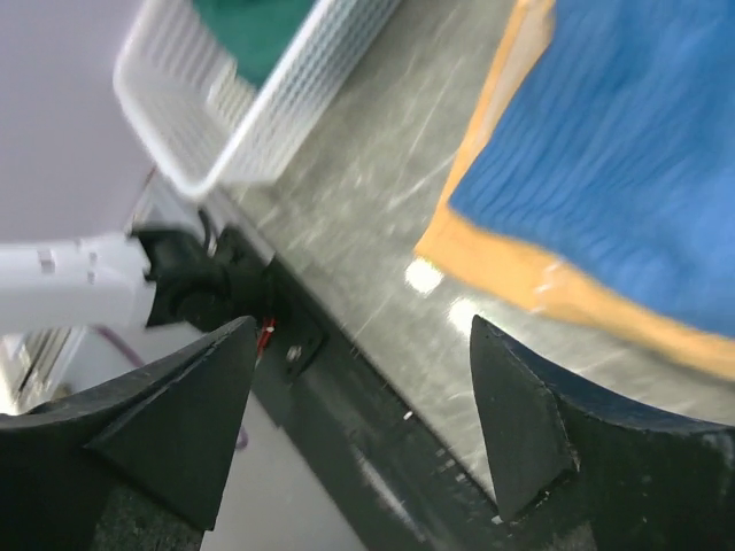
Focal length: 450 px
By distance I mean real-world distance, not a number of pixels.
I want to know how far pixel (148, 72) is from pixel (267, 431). approximately 438 millimeters
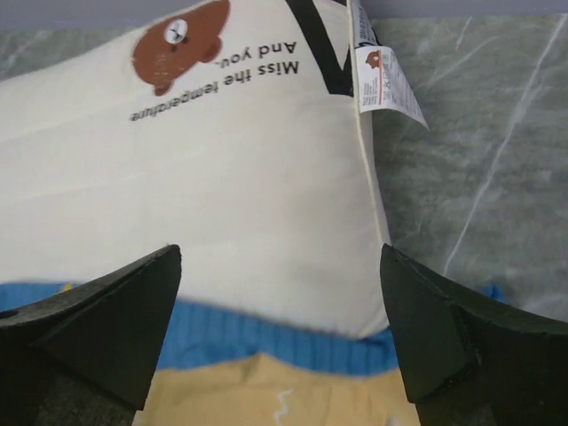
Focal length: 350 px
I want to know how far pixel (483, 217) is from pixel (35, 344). approximately 289 millimeters
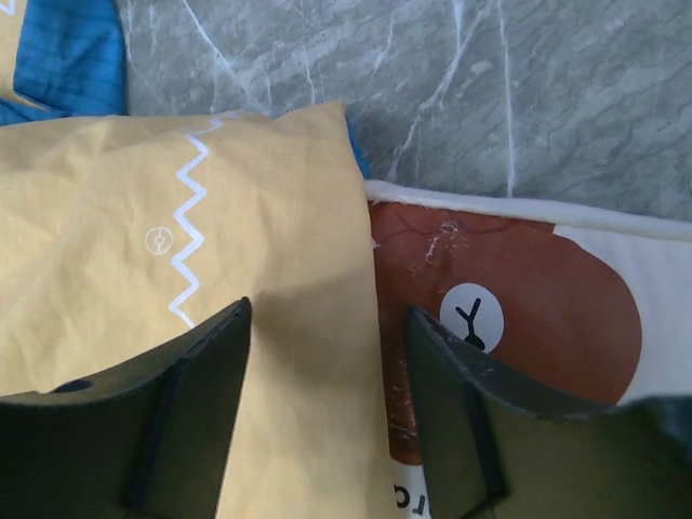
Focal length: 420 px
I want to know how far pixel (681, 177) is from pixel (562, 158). approximately 52 millimeters
